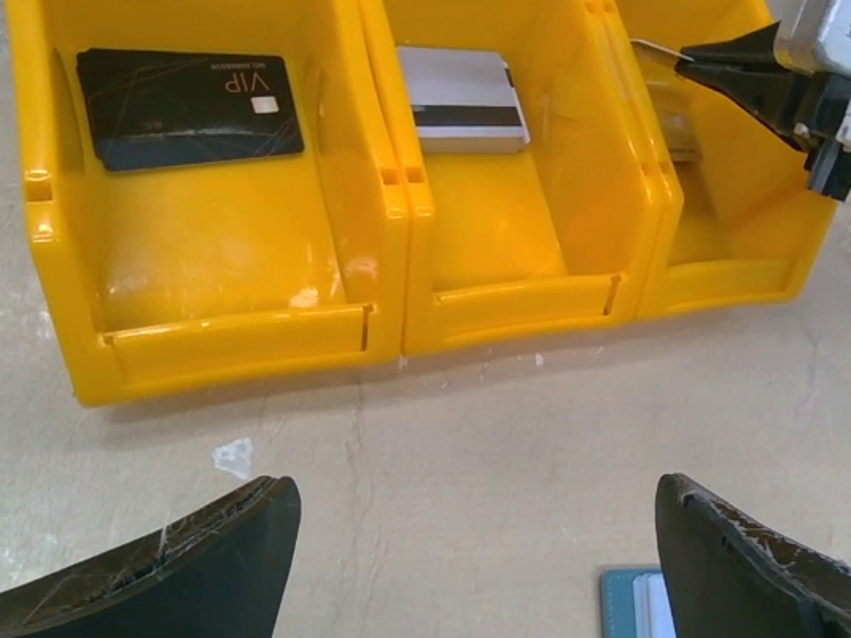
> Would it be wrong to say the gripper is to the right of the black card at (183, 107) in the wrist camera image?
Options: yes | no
no
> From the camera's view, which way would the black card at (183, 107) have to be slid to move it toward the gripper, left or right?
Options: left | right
right
